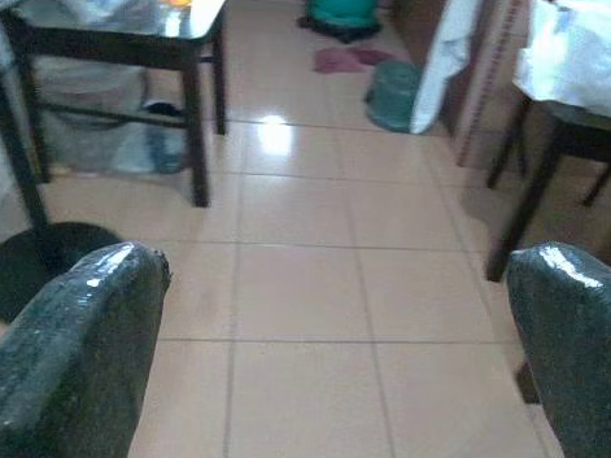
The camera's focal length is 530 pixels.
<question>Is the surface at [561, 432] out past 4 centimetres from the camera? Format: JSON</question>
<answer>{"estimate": true}</answer>
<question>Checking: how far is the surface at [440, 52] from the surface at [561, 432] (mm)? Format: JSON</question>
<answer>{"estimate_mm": 1559}</answer>
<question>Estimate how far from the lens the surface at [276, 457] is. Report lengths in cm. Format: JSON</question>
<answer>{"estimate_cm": 84.9}</answer>
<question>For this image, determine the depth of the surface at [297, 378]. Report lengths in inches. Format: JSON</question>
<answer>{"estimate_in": 37.6}</answer>
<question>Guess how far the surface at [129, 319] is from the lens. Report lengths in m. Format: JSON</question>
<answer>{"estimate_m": 0.081}</answer>
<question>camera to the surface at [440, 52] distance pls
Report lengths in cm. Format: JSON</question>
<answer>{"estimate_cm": 150.6}</answer>
